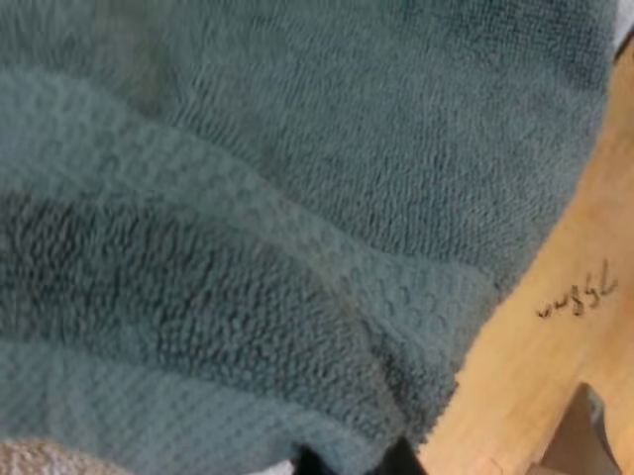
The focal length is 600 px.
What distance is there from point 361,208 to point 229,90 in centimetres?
3.9

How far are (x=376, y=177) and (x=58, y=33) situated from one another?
0.07 meters

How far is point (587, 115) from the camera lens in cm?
15.5

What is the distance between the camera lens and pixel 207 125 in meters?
0.13

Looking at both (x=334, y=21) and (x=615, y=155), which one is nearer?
(x=334, y=21)

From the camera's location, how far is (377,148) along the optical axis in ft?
0.45

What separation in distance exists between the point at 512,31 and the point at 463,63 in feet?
0.05

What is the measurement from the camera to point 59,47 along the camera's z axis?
114mm

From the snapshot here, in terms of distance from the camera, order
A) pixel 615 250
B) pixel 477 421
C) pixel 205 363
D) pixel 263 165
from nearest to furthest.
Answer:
pixel 205 363 < pixel 263 165 < pixel 477 421 < pixel 615 250

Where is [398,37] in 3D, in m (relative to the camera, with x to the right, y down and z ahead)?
(0.017, -0.053, 0.153)

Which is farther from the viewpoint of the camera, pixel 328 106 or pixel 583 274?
pixel 583 274

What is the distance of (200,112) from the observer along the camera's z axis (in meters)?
0.13

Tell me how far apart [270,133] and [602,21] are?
0.09 m

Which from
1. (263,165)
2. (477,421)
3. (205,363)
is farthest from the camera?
(477,421)

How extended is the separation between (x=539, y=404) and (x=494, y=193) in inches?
7.67

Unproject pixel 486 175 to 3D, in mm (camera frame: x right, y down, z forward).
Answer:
(36, -17, 140)

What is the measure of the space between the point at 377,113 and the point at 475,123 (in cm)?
2.4

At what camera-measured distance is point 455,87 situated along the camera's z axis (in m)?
0.15

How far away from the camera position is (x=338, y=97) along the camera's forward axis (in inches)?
5.62

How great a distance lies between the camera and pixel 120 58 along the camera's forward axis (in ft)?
0.39

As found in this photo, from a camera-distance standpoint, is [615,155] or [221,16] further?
[615,155]

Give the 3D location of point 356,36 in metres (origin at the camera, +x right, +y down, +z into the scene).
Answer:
(0.006, -0.052, 0.150)

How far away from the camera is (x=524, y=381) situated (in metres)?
0.29
